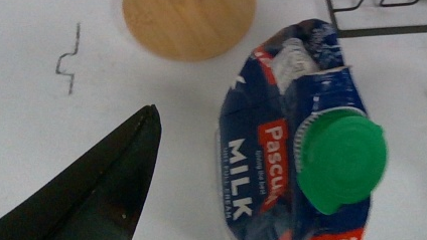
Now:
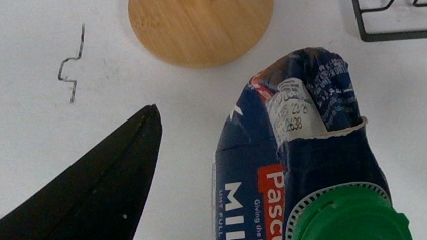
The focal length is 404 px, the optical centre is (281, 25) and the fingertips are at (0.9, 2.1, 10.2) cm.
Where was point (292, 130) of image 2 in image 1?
[297, 71]
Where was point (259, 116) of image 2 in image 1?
[259, 82]
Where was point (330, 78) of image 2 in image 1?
[323, 37]
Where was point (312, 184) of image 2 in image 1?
[314, 109]
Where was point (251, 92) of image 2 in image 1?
[252, 62]
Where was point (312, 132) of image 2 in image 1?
[313, 71]
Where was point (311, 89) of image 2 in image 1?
[308, 47]
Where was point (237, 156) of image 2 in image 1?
[239, 118]
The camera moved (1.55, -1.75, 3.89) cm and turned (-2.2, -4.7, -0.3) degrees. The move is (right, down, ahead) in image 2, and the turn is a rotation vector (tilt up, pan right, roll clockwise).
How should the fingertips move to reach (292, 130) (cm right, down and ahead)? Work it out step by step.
In image 1: (297, 71)
Lens distortion: small
Without the rotation = (297, 71) rotated by (2.2, 4.7, 0.3) degrees = (330, 56)
Disparity in y = 56 − 130 = -74 px
Pixels from centre = 56 − 25 = 31 px
Depth = (focal length × move down − pixels from centre × move ahead) ÷ disparity = (404 × (-1.75) − 31 × 3.89) ÷ (-74) = (-707 − 120.59) ÷ (-74) = -827.59 ÷ (-74) = 11.2 cm
Right of the camera = (x − centre x) × depth ÷ focal length = (292 − 281) × 11.2 ÷ 404 = 0.3 cm
Down from the camera = (y − centre y) × depth ÷ focal length = (130 − 25) × 11.2 ÷ 404 = 2.9 cm
Offset = (right, down, depth) − fingertips = (0.3, 2.9, 11.2) − (0.9, 2.1, 10.2) = (-0.6, 0.8, 1.0) cm
If I closed now, would that point be between the fingertips? maybe
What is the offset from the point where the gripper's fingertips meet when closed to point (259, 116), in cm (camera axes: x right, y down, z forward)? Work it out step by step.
In image 1: (259, 82)
Lens distortion: small
Without the rotation = (259, 82) rotated by (2.2, 4.7, 0.3) degrees = (292, 66)
Disparity in y = 66 − 116 = -50 px
Pixels from centre = 66 − 25 = 41 px
Depth = (focal length × move down − pixels from centre × move ahead) ÷ disparity = (404 × (-1.75) − 41 × 3.89) ÷ (-50) = (-707 − 159.49) ÷ (-50) = -866.49 ÷ (-50) = 17.3 cm
Right of the camera = (x − centre x) × depth ÷ focal length = (259 − 281) × 17.3 ÷ 404 = -0.9 cm
Down from the camera = (y − centre y) × depth ÷ focal length = (116 − 25) × 17.3 ÷ 404 = 3.9 cm
Offset = (right, down, depth) − fingertips = (-0.9, 3.9, 17.3) − (0.9, 2.1, 10.2) = (-1.8, 1.8, 7.1) cm
If I closed now, would that point be between the fingertips? no
